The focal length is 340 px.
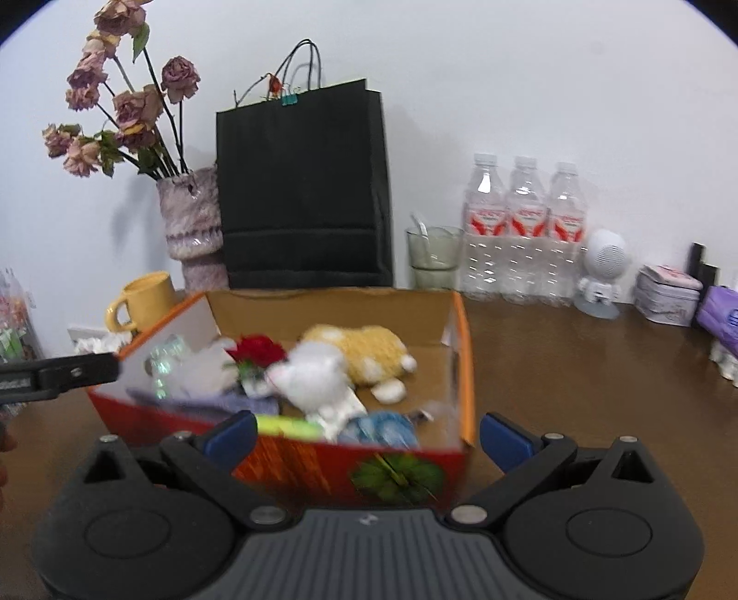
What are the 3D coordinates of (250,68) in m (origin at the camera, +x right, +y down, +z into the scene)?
(-0.215, -0.469, 0.448)

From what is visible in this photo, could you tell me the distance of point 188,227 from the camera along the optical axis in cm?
49.0

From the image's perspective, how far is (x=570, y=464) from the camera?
0.076 metres

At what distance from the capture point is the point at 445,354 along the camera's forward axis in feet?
1.272

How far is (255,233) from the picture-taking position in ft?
1.592

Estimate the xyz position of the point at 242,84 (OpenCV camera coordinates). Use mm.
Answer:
(-231, -445, 466)

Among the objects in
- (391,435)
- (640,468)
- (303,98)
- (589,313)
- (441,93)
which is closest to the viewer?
(640,468)

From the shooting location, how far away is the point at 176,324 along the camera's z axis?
0.373 meters

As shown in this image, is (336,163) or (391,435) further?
(336,163)

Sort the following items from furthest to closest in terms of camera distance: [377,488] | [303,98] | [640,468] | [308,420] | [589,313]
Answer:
[589,313] → [303,98] → [308,420] → [377,488] → [640,468]

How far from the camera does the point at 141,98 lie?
315 mm

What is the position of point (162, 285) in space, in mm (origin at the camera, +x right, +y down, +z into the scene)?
(-347, -78, 492)

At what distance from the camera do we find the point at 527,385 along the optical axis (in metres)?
0.333

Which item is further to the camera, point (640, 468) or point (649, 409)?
point (649, 409)

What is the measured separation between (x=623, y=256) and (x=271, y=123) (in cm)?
55.5

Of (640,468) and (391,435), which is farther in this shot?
(391,435)

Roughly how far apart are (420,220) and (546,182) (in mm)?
217

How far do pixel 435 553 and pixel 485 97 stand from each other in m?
0.561

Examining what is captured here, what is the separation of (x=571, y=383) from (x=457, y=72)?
466mm

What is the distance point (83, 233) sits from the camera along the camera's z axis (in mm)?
709

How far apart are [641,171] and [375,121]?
445 millimetres

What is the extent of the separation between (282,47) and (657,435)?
75.3cm

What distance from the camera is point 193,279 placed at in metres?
0.549
